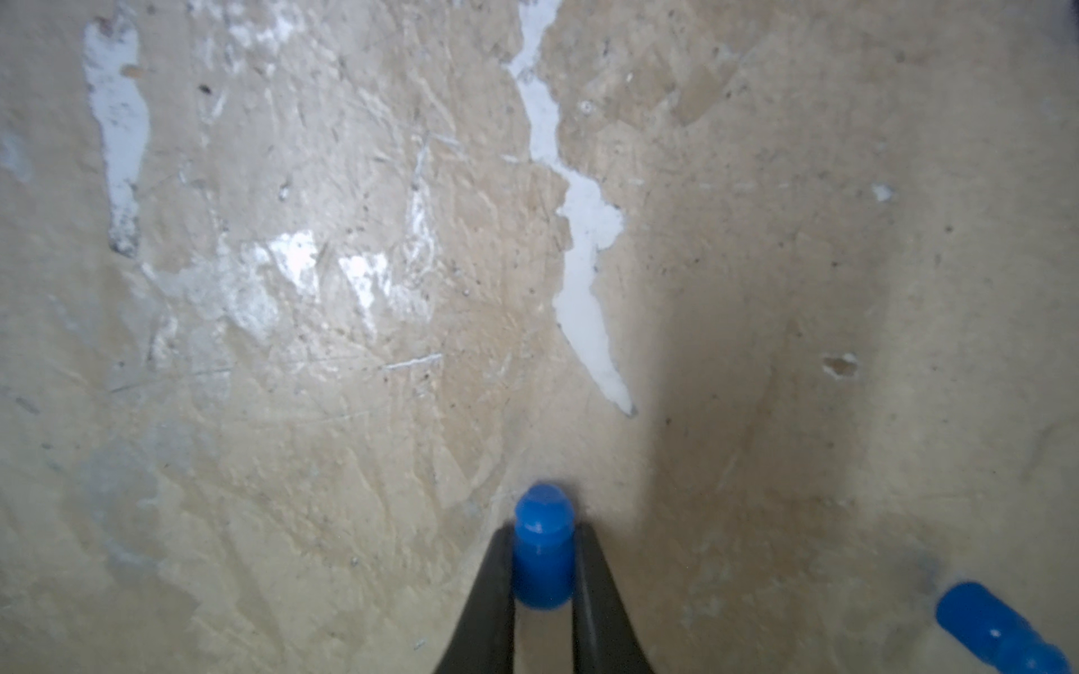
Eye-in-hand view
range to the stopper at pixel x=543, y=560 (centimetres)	9
